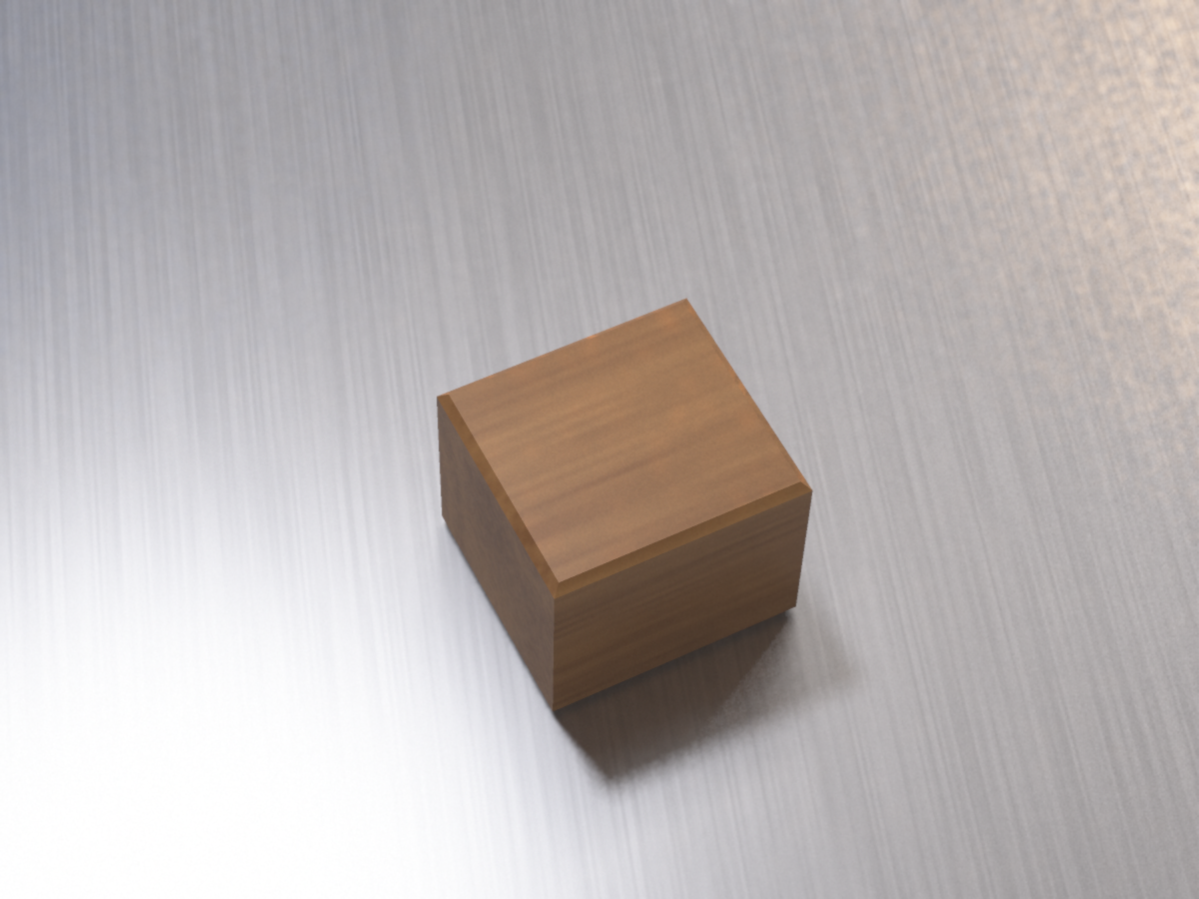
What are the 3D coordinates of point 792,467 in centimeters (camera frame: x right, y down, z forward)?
(2.7, 0.3, 41.0)

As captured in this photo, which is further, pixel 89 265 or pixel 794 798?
pixel 89 265

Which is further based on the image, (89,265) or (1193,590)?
(89,265)

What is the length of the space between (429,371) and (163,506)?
0.156 ft

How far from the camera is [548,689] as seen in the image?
0.421m

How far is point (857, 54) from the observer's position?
0.500 meters

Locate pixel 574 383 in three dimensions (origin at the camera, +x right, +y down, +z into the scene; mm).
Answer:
(-4, -9, 417)

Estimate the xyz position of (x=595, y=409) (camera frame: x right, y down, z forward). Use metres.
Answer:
(-0.001, -0.006, 0.415)

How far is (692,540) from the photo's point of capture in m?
0.404

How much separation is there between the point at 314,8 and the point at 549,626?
14.6 cm

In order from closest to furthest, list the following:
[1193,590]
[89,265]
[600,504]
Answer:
[600,504] < [1193,590] < [89,265]

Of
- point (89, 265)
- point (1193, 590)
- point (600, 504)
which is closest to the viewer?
point (600, 504)

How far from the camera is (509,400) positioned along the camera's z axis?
0.415 metres

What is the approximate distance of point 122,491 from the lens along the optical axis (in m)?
0.446

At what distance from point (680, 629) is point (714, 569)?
0.045 ft

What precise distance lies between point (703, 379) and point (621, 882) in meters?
0.072

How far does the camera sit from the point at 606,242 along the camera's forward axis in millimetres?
475

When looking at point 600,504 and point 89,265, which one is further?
point 89,265

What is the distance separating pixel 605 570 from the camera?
400 mm

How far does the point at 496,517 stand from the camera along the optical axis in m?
0.411

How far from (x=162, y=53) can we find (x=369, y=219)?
0.051 metres

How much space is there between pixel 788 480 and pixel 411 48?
13.0 cm

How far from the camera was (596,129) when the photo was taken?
48.9cm
